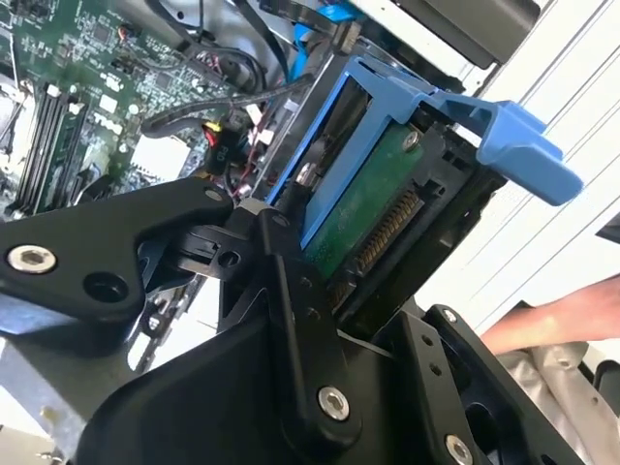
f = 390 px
Operator: Can you tell if the spot at pixel (542, 228) is more than 100 centimetres away from the camera?
Robot: No.
Operator: how far is it the spot at pixel (402, 248) to the spot at pixel (542, 228)
Report lengths in centimetres.
Robot: 39.4
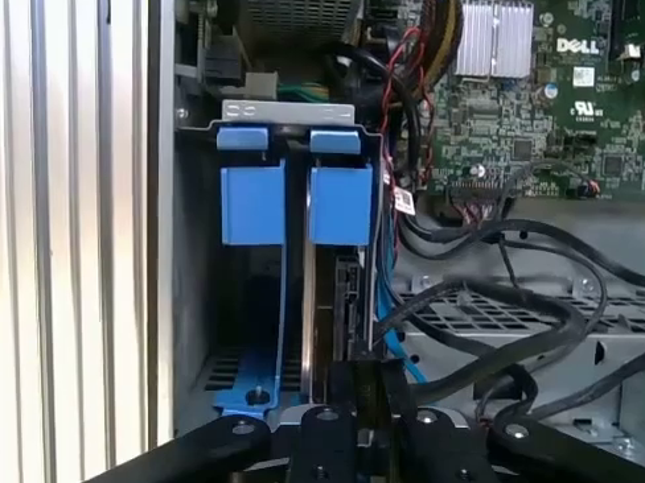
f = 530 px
Operator: Can you tell if the spot at pixel (512, 49) is more than 72 centimetres away from the camera?
Robot: No.
Operator: how far is it the spot at pixel (509, 21) to the spot at pixel (471, 230)
Report lengths in centimetres.
Robot: 12.4
